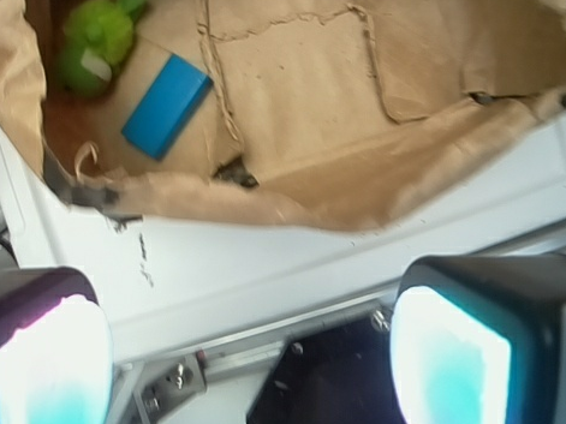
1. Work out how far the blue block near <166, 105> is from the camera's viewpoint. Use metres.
I'd estimate 0.258 metres.
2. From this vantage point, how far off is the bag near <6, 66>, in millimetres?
153 millimetres, roughly.
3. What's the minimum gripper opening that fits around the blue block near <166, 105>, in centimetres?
Around 3.4 centimetres across.
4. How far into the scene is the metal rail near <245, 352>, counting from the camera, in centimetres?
Looks like 27.8 centimetres.
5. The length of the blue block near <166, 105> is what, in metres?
Estimated 0.065 metres.
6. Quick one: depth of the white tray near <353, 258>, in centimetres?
27.2 centimetres from the camera.
